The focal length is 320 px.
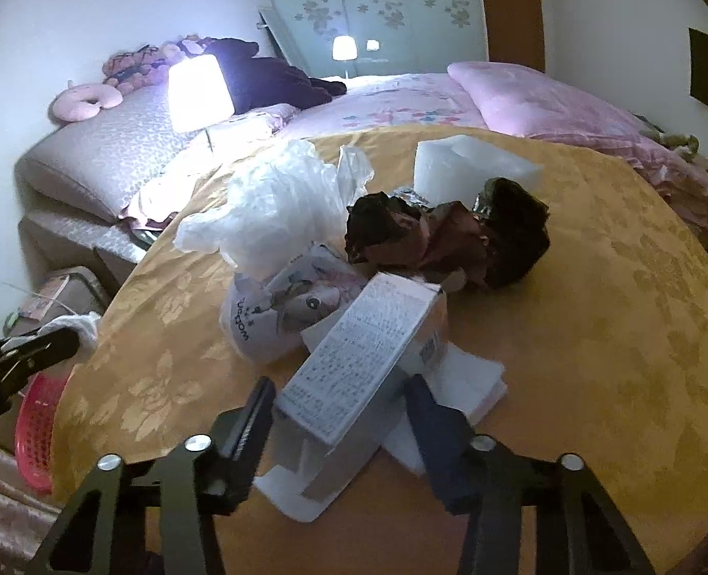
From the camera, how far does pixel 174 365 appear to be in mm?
162

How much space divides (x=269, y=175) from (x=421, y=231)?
90mm

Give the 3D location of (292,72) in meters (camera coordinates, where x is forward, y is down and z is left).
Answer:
(1.250, -1.051, 0.283)

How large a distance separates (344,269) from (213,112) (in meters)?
0.717

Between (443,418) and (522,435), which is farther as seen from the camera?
(522,435)

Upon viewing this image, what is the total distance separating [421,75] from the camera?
5.800ft

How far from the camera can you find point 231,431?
0.078 metres

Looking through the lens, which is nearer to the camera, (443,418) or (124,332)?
(443,418)

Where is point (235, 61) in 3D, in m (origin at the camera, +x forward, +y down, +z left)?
(1.140, -1.092, 0.543)

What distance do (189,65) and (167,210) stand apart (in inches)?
15.74

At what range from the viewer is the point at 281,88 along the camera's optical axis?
122.4 cm

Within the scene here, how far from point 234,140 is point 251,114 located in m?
0.176

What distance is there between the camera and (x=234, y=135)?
3.250 feet

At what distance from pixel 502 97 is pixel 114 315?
3.089ft

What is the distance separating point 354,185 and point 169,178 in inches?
36.88

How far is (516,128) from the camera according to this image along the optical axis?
55.7cm

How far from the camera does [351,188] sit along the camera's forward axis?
183 mm

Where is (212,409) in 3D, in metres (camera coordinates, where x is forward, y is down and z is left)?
(0.140, 0.062, 0.072)

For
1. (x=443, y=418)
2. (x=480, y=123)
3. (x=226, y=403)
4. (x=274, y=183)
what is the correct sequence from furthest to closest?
(x=480, y=123) → (x=274, y=183) → (x=226, y=403) → (x=443, y=418)

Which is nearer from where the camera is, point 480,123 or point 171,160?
point 480,123

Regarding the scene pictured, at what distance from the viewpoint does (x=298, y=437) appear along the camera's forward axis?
9.7cm

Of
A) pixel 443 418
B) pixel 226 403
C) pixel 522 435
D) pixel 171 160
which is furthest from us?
pixel 171 160

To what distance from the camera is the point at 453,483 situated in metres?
0.062
